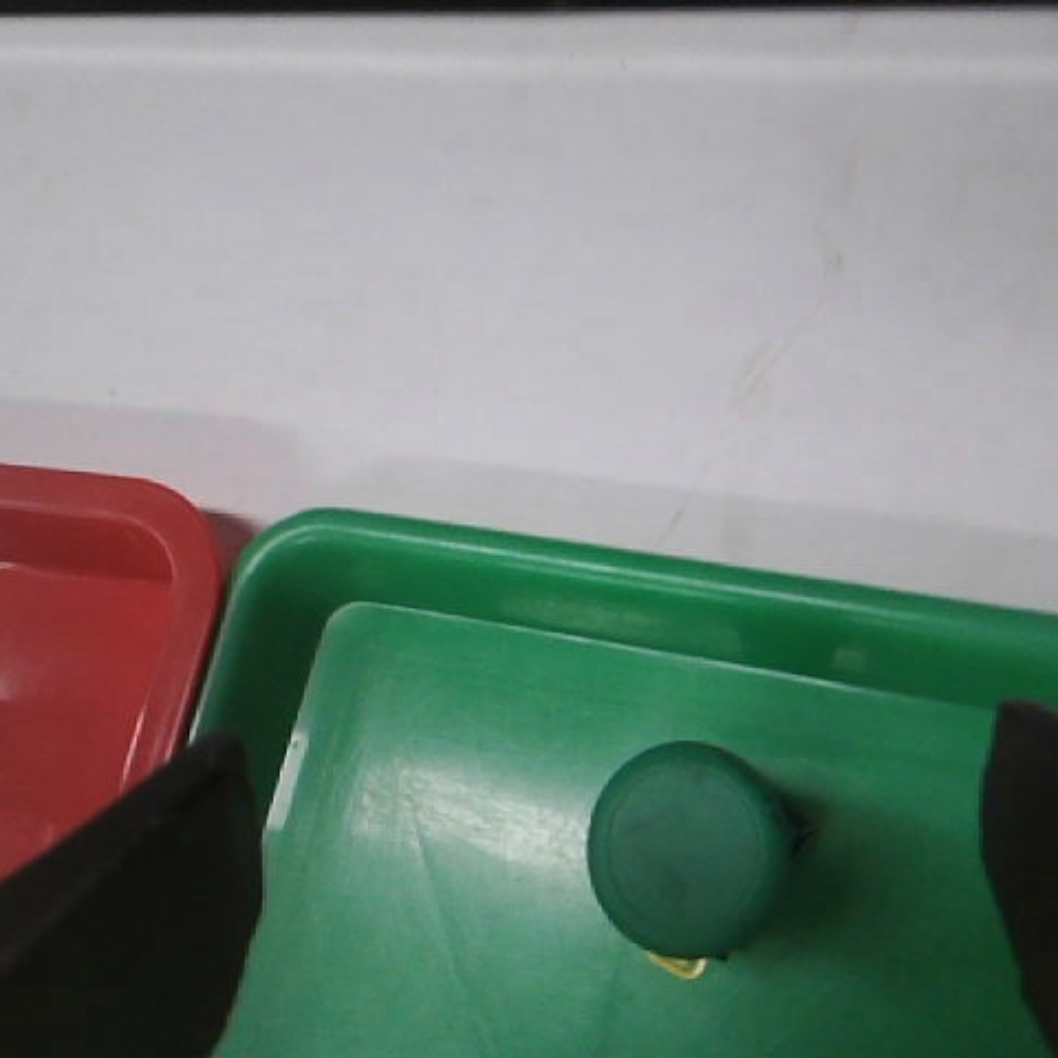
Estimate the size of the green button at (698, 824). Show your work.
True span ≈ 3.8 cm
Opposite edges: (638, 944), (732, 757)
Span in the image = √((732 − 638)² + (944 − 757)²) = 209 px
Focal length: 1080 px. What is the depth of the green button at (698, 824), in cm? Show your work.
Distance from the camera = focal length × true span ÷ span in the image = 1080 × 3.8 ÷ 209 = 19.6 cm
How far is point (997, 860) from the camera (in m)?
0.11
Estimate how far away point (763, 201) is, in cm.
33.3
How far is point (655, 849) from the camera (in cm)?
20.3
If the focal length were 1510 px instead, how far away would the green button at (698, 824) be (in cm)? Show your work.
Distance from the camera = focal length × true span ÷ span in the image = 1510 × 3.8 ÷ 209 = 27.5 cm
